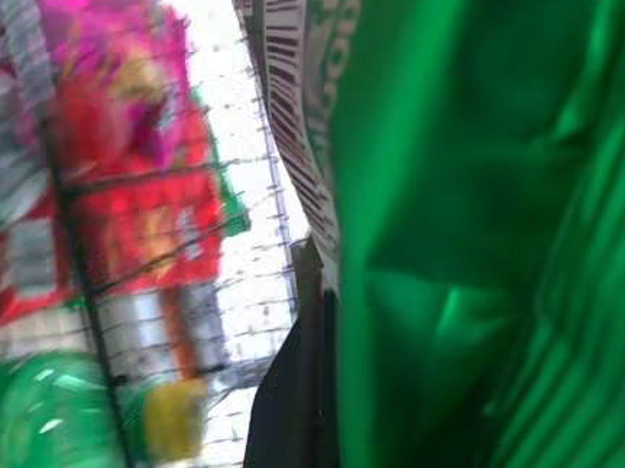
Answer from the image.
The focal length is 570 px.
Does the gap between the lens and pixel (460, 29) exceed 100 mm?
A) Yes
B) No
B)

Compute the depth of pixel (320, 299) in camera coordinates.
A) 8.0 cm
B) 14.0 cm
A)

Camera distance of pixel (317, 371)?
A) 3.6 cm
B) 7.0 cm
B)

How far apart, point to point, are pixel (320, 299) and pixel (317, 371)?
1.2 cm.

